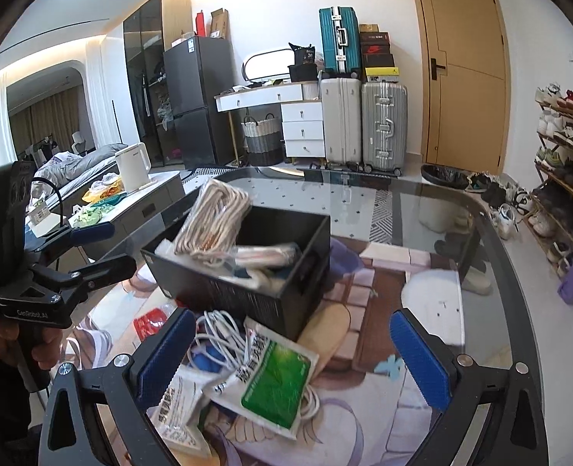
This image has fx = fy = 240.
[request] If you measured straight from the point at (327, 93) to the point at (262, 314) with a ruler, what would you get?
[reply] 180.0 cm.
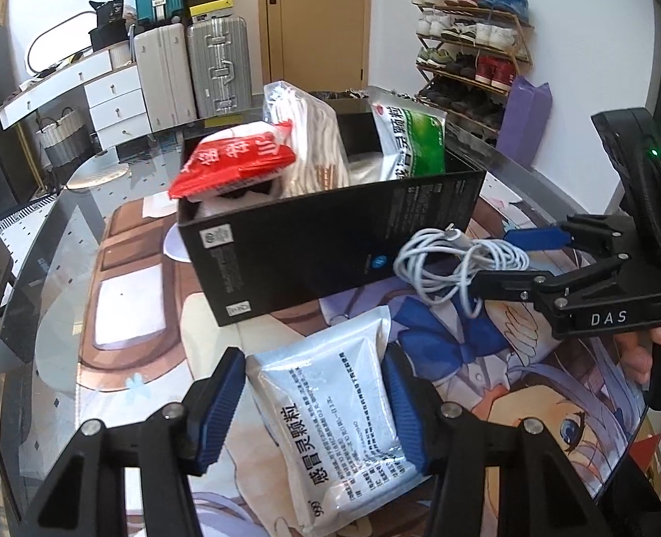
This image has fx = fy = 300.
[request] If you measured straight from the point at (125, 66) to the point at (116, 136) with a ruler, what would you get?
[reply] 44.6 cm.
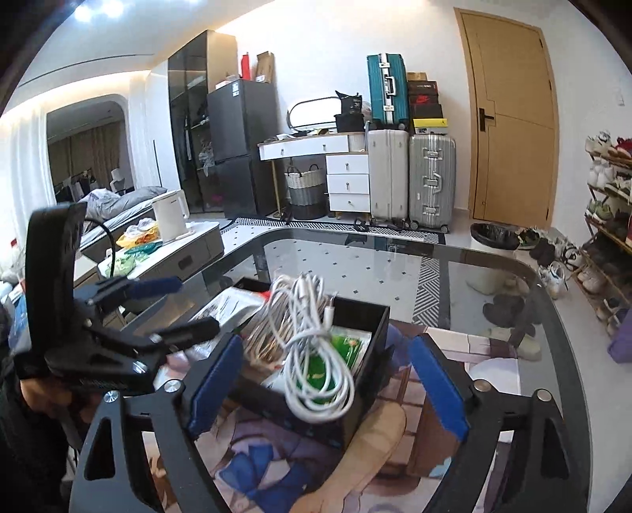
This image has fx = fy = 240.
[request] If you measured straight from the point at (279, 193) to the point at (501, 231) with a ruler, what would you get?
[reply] 200.4 cm.
